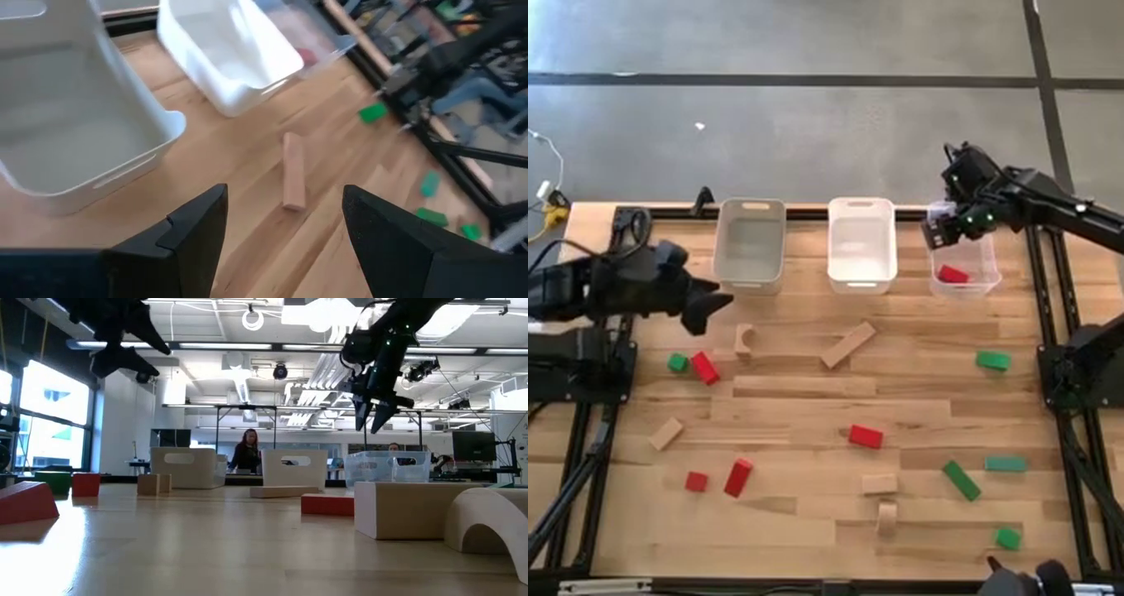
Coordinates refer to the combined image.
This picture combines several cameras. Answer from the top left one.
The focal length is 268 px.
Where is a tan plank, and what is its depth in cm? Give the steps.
Pixel: (294, 169)
Edge pixels: (282, 171), (305, 171)
Size in pixels = 305 - 282 = 23 px
True size ≈ 3.3 cm
Distance from the camera = focal length * true size / size in pixels = 268 * 3.3 / 23 = 38.5 cm
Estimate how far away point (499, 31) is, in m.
0.485
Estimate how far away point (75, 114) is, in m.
0.289
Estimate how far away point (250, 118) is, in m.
0.416
